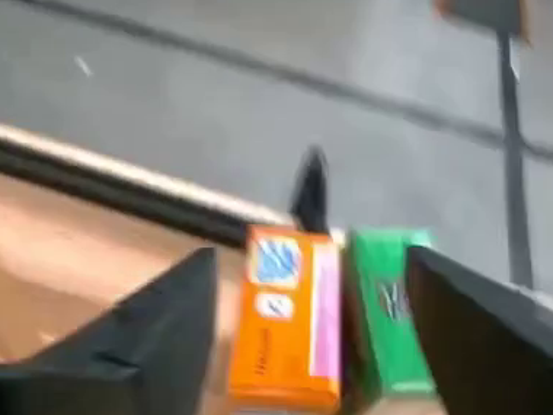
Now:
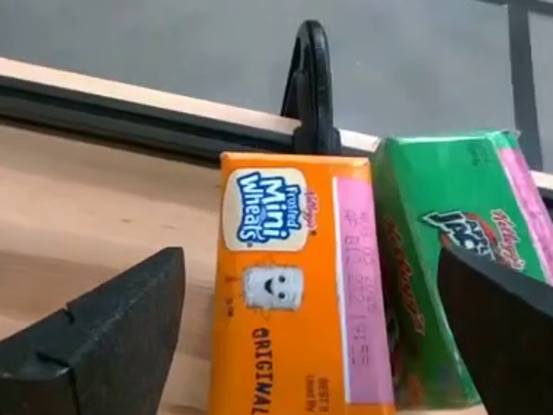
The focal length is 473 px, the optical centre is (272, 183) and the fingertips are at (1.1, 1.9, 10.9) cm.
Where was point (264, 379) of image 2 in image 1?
[262, 356]
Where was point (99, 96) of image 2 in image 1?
[149, 185]
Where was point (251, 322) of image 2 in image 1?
[259, 324]
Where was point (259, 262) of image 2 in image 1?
[267, 291]
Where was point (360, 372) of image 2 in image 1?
[320, 359]
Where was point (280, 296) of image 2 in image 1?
[278, 312]
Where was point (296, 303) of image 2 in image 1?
[286, 316]
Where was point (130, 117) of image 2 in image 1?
[170, 202]
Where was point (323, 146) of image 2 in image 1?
[315, 232]
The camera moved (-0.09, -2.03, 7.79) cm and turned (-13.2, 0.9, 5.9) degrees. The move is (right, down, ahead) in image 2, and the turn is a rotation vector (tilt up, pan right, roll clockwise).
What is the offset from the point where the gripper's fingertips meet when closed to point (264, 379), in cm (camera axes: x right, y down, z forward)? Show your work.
Same point in image 1: (262, 356)
Lens distortion: small
Without the rotation = (262, 356) rotated by (13.2, -0.9, -5.9) degrees = (267, 241)
Parallax in y = 241 - 379 = -138 px
Pixels from centre = 241 - 183 = 58 px
Depth = (focal length · move down - pixels from centre · move ahead) / parallax = (473 · (-2.03) - 58 · 7.79) / (-138) = (-960.19 - 451.82) / (-138) = -1412.01 / (-138) = 10.2 cm
Right of the camera = (x - centre x) · depth / focal length = (264 - 272) · 10.2 / 473 = -0.2 cm
Down from the camera = (y - centre y) · depth / focal length = (379 - 183) · 10.2 / 473 = 4.2 cm
From the fingertips = (right, down, depth) - fingertips = (-0.2, 4.2, 10.2) - (1.1, 1.9, 10.9) = (-1.3, 2.3, -0.7) cm
Between the fingers? no
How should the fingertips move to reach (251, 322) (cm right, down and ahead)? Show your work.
Same point in image 1: (259, 324)
Lens distortion: small
Without the rotation = (259, 324) rotated by (13.2, -0.9, -5.9) degrees = (261, 212)
Parallax in y = 212 - 322 = -110 px
Pixels from centre = 212 - 183 = 29 px
Depth = (focal length · move down - pixels from centre · move ahead) / parallax = (473 · (-2.03) - 29 · 7.79) / (-110) = (-960.19 - 225.91) / (-110) = -1186.1 / (-110) = 10.8 cm
Right of the camera = (x - centre x) · depth / focal length = (251 - 272) · 10.8 / 473 = -0.5 cm
Down from the camera = (y - centre y) · depth / focal length = (322 - 183) · 10.8 / 473 = 3.2 cm
From the fingertips = (right, down, depth) - fingertips = (-0.5, 3.2, 10.8) - (1.1, 1.9, 10.9) = (-1.6, 1.3, -0.1) cm
Between the fingers? maybe
